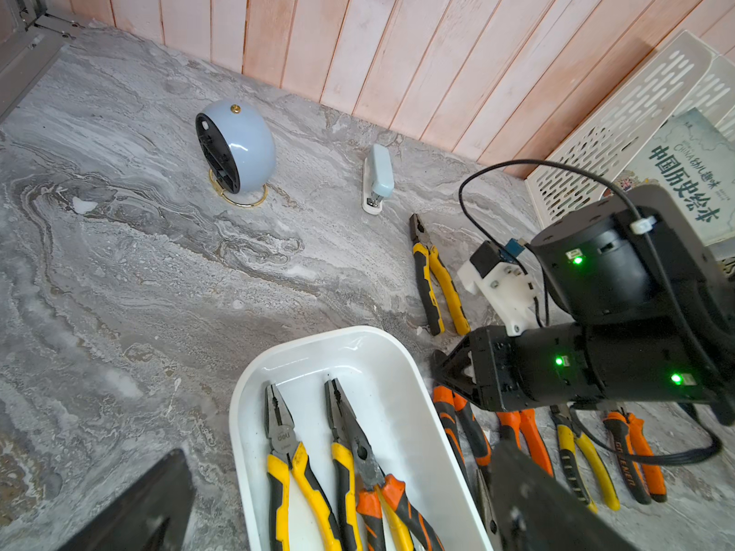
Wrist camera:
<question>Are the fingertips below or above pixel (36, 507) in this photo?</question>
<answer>above</answer>
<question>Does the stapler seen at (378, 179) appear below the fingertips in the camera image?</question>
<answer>no</answer>
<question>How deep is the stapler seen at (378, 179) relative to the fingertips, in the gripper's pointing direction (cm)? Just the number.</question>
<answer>35.9</answer>
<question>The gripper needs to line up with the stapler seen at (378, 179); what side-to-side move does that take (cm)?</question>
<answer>right 5.0</answer>
